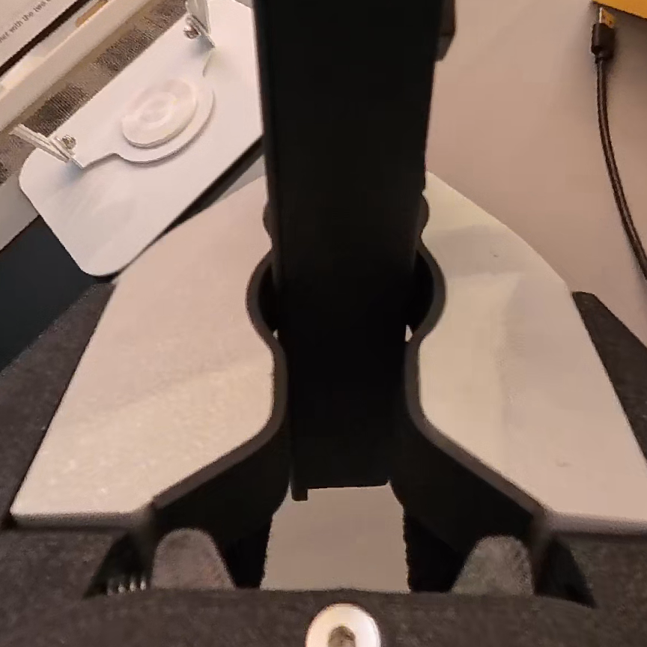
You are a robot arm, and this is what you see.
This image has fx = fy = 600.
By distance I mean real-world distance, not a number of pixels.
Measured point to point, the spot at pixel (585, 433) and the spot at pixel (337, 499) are 9.3 in apart.
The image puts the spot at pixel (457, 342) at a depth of 3.3 in.
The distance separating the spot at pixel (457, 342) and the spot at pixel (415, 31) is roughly 1.7 in.
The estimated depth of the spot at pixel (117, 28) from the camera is 11.2 in.
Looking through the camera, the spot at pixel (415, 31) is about 2.5 in away.
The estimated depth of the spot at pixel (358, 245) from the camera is 3.3 in.
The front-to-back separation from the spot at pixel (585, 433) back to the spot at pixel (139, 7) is 8.0 in.
